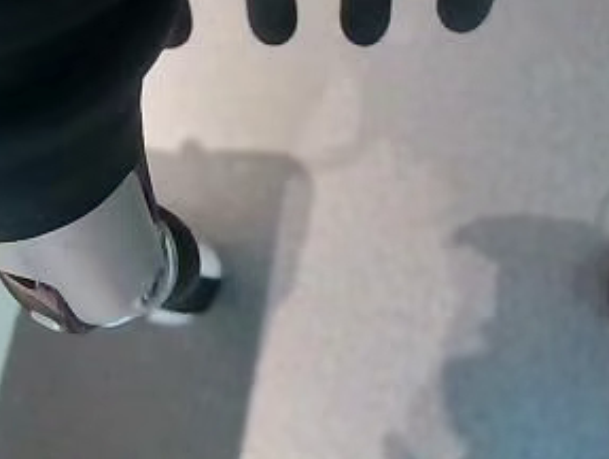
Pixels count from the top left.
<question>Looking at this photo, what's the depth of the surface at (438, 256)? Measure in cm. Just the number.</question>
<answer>47.6</answer>
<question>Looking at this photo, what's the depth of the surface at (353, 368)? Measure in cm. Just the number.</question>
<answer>49.4</answer>
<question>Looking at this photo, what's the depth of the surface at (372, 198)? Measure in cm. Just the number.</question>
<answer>50.5</answer>
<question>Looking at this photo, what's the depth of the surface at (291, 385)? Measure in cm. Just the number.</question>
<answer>51.5</answer>
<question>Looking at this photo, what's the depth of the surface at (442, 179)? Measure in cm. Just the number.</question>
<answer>48.1</answer>
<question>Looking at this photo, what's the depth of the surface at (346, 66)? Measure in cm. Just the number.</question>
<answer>53.1</answer>
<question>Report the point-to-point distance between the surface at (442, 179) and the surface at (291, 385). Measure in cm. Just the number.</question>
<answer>19.1</answer>
